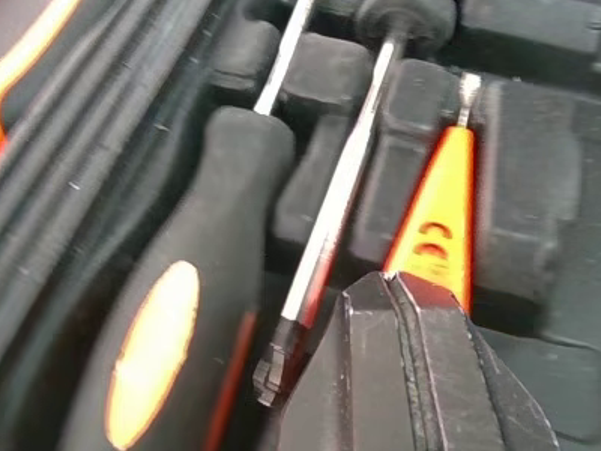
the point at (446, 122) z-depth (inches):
5
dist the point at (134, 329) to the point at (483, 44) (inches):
4
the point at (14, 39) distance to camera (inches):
6
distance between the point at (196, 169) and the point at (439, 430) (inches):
3
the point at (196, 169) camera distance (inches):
5
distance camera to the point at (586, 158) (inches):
5
